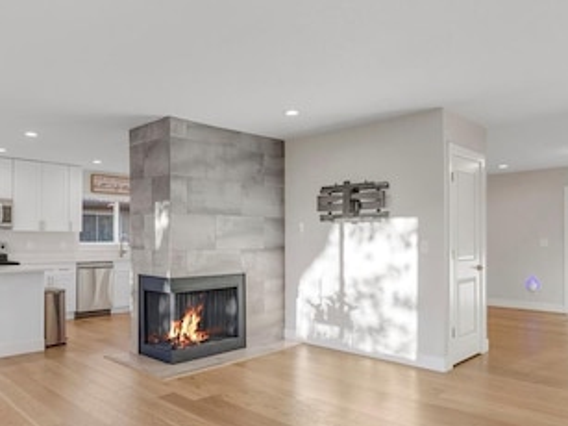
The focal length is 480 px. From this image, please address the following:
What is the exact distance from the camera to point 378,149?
5044 mm

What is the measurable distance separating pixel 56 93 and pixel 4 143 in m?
2.48

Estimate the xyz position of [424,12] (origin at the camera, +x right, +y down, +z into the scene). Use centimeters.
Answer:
(71, -102, 262)

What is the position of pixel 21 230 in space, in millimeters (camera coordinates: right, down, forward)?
(-3847, 269, 6799)

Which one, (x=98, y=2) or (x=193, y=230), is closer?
(x=98, y=2)

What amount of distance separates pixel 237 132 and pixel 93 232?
4.11 meters

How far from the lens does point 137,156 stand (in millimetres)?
4986

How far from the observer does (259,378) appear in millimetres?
4103

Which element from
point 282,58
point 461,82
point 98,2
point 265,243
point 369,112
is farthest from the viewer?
point 265,243

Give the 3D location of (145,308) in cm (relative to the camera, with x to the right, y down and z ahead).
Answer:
(-145, 100, 487)

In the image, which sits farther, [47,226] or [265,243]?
[47,226]

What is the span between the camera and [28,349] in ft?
16.0

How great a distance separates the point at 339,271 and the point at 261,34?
3056 millimetres

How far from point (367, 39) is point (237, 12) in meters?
0.84

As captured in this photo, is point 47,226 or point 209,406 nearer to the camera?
point 209,406

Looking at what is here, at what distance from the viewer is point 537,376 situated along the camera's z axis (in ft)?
14.2

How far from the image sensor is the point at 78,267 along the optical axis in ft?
23.5

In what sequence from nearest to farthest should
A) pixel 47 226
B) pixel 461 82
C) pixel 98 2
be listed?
pixel 98 2
pixel 461 82
pixel 47 226

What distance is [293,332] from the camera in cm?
569

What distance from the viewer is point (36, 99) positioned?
393 cm

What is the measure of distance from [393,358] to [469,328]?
0.84 metres

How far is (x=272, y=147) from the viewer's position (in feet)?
19.0

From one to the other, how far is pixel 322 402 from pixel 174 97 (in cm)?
266
